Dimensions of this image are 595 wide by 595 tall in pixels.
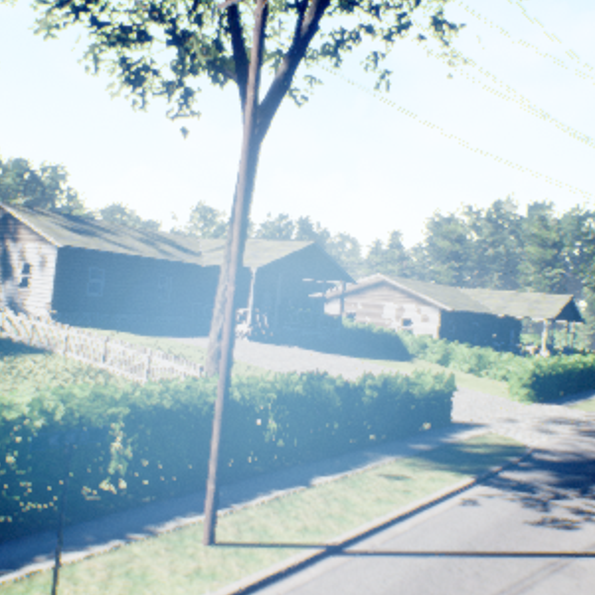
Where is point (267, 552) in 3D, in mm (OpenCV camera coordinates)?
(-481, 3995, 10041)

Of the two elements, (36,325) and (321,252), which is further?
(321,252)

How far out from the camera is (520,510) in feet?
46.1

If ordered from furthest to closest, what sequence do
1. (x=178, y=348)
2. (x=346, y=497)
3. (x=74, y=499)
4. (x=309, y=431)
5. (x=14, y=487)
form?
(x=178, y=348), (x=309, y=431), (x=346, y=497), (x=74, y=499), (x=14, y=487)

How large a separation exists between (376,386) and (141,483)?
924 centimetres

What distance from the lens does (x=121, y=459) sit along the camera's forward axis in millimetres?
12620

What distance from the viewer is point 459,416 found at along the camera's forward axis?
25.8m

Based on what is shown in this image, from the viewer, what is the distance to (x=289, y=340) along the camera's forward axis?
129ft

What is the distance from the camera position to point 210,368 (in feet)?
55.4

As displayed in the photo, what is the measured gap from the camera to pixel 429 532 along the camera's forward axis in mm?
12076

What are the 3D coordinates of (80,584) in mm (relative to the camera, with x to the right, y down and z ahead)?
(-2865, 3759, 8348)

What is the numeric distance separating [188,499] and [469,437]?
11.9 m

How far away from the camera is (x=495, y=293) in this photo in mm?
59682

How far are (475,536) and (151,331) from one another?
25452 mm

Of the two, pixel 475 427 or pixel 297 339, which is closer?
pixel 475 427

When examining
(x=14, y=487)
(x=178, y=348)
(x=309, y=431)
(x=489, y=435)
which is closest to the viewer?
(x=14, y=487)

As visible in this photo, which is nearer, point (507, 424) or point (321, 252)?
point (507, 424)

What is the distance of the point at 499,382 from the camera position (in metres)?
41.3

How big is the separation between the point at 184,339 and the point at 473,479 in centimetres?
2097

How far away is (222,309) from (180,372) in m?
4.72

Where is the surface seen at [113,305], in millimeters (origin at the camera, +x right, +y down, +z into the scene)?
(-10410, 451, 35413)

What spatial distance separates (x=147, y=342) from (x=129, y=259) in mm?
8617

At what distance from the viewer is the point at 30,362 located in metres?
22.2
